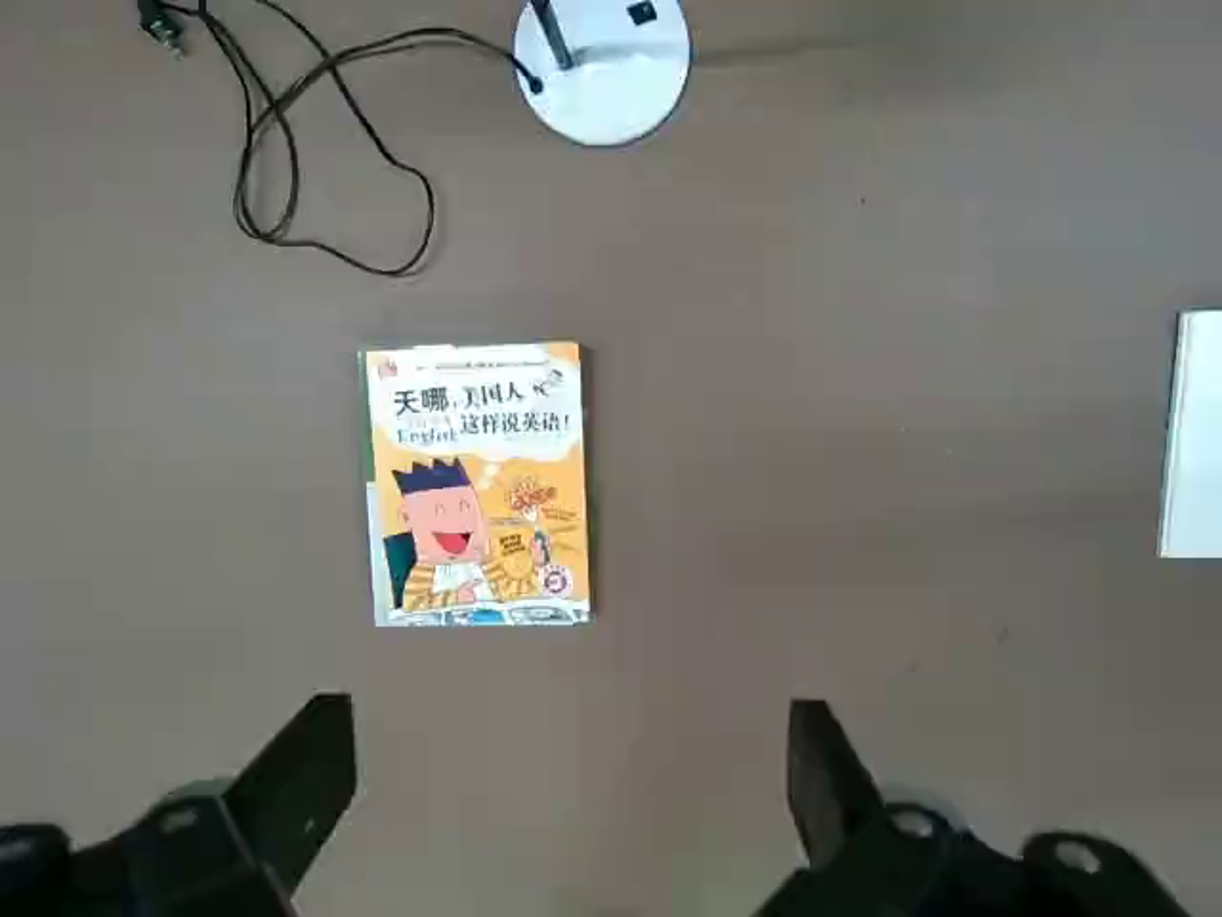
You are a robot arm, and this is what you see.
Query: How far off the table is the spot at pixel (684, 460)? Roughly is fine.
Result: It's 0 cm up.
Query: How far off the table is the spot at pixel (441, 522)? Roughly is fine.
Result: It's 2 cm up.
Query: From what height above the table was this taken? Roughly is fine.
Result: The camera is at 64 cm.
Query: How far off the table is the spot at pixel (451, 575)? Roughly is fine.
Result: It's 2 cm up.
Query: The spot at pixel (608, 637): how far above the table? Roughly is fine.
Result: Its height is 0 cm.
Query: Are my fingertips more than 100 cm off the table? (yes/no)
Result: No
